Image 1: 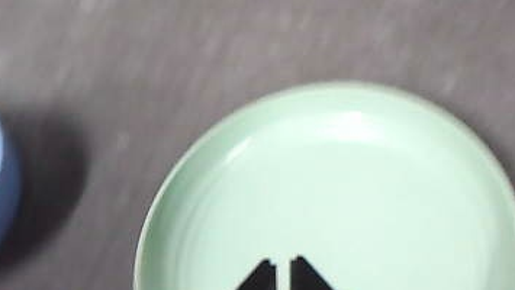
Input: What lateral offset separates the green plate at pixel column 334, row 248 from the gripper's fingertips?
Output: 2.9cm right to line up with the green plate at pixel column 334, row 248.
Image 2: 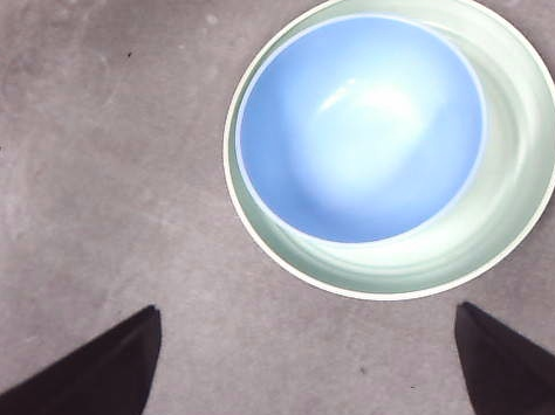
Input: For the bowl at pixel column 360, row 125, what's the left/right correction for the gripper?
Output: Roughly 3.4cm right.
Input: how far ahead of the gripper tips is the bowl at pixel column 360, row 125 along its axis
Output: 23.9cm from the fingertips.
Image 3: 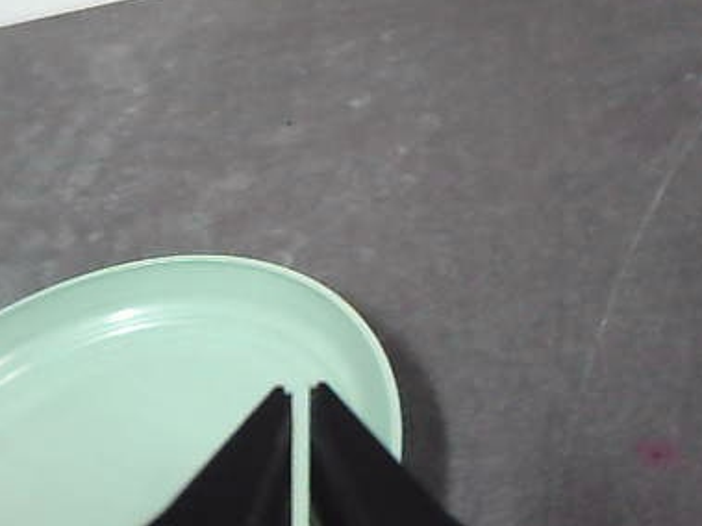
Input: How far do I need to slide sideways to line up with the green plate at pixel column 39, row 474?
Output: It comes to 8.8cm left.
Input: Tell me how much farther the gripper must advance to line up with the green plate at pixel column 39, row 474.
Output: I'd say 13.0cm.
